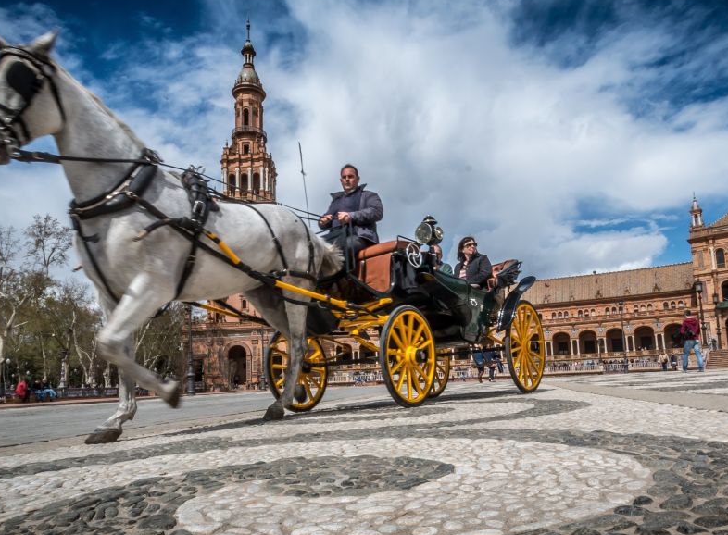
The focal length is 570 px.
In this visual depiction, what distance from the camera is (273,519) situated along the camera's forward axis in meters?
1.74

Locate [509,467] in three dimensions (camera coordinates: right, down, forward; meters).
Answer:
(0.59, 0.81, 2.32)

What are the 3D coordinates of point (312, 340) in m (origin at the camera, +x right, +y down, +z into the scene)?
(-0.58, 0.82, 6.41)

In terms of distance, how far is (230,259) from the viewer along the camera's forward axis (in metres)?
4.22

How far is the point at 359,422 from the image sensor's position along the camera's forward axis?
4478 mm

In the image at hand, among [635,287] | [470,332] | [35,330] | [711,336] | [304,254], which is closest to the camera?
[304,254]

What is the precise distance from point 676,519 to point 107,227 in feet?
11.3

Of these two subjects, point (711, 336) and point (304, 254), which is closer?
point (304, 254)

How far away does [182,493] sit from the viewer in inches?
82.8

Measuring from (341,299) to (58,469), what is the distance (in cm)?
346

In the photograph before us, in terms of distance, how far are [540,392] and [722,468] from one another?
5750 mm

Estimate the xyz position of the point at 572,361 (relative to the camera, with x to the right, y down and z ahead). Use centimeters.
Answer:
(2138, 962, 5840)

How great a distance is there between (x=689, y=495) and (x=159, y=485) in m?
1.89

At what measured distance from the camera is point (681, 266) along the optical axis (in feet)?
231

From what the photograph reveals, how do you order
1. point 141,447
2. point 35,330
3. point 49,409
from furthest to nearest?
point 35,330, point 49,409, point 141,447

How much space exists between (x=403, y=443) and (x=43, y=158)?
9.33 ft

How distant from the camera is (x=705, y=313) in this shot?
57.7 meters

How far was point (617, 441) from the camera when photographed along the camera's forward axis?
9.42 ft

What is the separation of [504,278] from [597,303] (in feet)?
228

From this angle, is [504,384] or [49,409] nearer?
[504,384]

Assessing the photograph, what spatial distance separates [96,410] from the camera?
12.6 m

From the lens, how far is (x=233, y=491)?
2.10 metres

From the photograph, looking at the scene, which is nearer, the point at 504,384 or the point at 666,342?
the point at 504,384
